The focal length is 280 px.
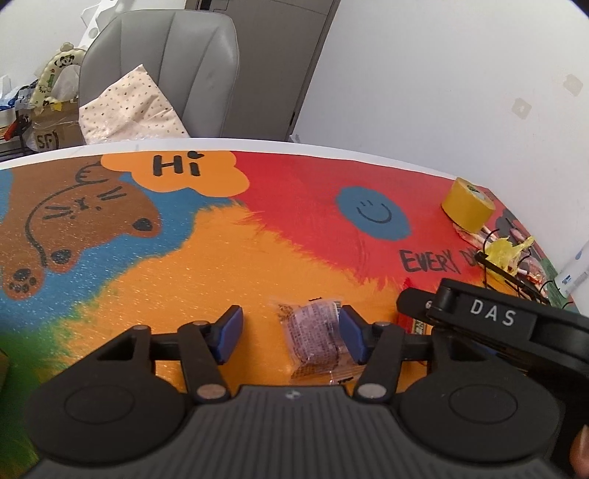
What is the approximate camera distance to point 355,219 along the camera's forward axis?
0.901 feet

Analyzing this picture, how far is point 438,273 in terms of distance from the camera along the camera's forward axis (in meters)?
0.256

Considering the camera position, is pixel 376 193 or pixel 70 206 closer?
pixel 70 206

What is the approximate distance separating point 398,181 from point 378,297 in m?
0.229

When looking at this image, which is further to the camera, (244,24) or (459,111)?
(244,24)

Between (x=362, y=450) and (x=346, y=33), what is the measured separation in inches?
65.18

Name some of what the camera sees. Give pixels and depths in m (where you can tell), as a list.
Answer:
- bench (221, 258): 0.194 m
- purple-brown clear-wrapped snack (316, 337)

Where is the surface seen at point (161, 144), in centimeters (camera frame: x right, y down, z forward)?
(-15.0, -11.6, 27.3)

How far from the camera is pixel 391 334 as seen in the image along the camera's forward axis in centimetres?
9.2

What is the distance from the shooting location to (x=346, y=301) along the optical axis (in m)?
0.199

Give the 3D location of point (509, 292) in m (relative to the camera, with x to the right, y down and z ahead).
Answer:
(0.292, 0.062, 0.282)

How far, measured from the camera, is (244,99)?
1.538 metres

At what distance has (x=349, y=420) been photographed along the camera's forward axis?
0.049m

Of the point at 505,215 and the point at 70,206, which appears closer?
the point at 70,206

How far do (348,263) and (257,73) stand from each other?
1627mm

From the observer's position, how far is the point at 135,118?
58.1 cm

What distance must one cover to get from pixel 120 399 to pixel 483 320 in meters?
0.120

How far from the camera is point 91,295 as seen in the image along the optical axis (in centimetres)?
14.1
